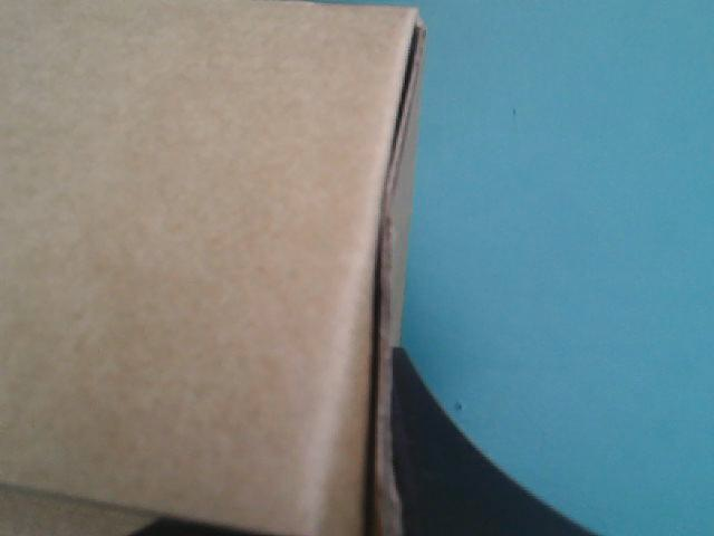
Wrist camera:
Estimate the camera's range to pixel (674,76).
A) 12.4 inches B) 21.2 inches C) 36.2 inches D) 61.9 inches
A
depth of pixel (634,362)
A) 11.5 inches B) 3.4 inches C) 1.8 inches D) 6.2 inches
A
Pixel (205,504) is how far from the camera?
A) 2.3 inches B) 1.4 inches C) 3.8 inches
A
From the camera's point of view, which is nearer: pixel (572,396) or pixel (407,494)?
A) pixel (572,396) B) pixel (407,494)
B
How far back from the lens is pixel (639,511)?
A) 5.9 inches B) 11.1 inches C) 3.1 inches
B
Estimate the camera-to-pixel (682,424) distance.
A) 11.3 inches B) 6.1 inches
A
